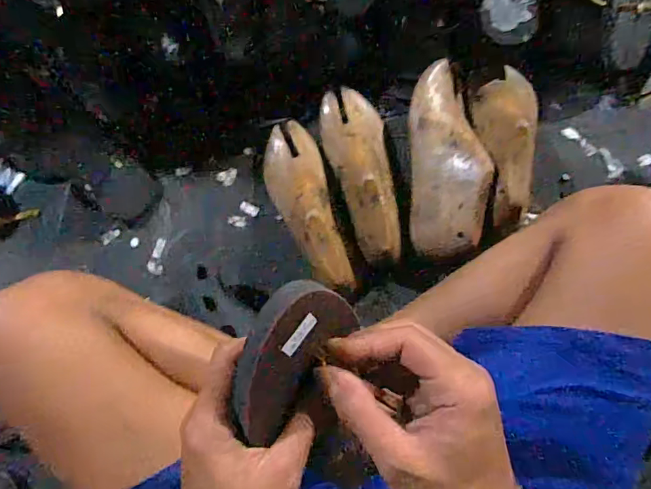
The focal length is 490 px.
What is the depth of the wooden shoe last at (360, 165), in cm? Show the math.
Endpoints: (343, 86), (375, 264)
True size ≈ 21.2 cm
Size in the image = √((375 − 343)² + (264 − 86)²) = 181 px
Distance from the camera = focal length × true size ÷ size in the image = 490 × 21.2 ÷ 181 = 57.4 cm
